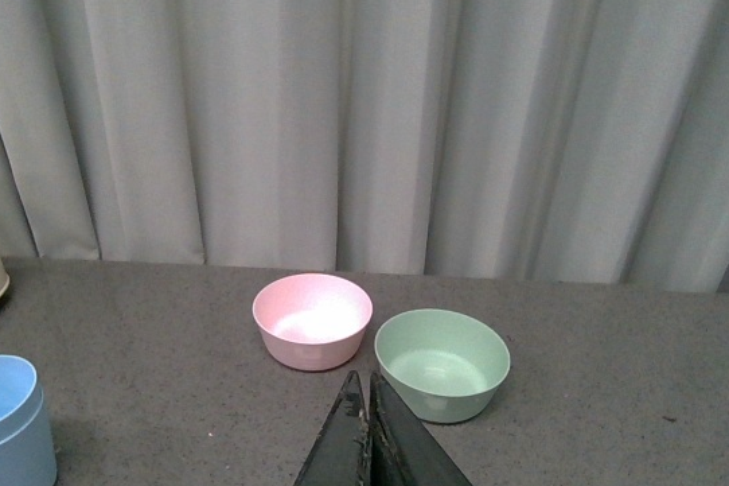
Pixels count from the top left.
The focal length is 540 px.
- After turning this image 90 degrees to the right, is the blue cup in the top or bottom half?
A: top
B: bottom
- A
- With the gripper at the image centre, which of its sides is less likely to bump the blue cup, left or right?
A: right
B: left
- A
